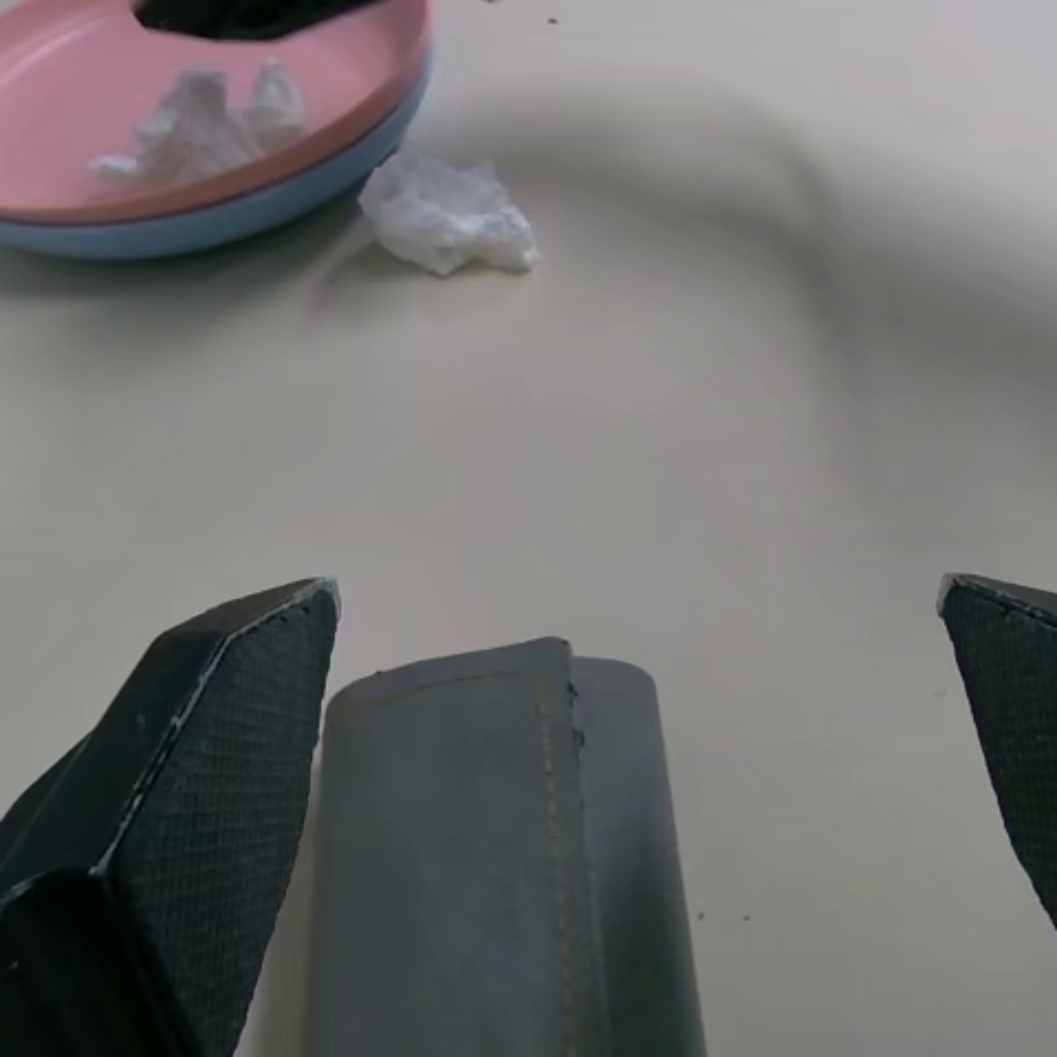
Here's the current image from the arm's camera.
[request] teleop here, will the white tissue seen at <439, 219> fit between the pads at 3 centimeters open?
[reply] No
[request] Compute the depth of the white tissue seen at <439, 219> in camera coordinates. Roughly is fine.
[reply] About 27 centimeters
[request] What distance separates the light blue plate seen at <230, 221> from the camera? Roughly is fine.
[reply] About 28 centimeters
